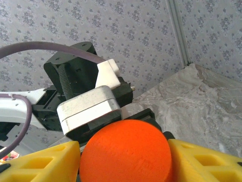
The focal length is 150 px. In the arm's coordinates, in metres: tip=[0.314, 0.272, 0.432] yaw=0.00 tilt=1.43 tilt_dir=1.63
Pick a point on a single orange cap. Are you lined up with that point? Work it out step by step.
Single orange cap: pixel (126, 151)
Spot straight below the gripper: (123, 147)
Offset right in the picture ~ 0.007 m
Offset up in the picture ~ -0.013 m
Picture right, in the arm's axes = (cos(yaw), sin(yaw)) = (cos(0.00), sin(0.00)) = (1.000, 0.000)
Picture up, in the arm's axes = (-sin(yaw), cos(yaw)) = (0.000, 1.000)
Move = offset right * picture right + offset up * picture up = 0.007 * (1.000, 0.000) + (-0.013) * (0.000, 1.000) = (0.007, -0.013) m
Target = tip + move = (0.314, 0.272) + (0.007, -0.013) = (0.321, 0.259) m
Distance to move = sqrt(0.007**2 + (-0.013)**2) = 0.015 m
Lined up (within 0.02 m)? 0.015 < 0.02, so yes
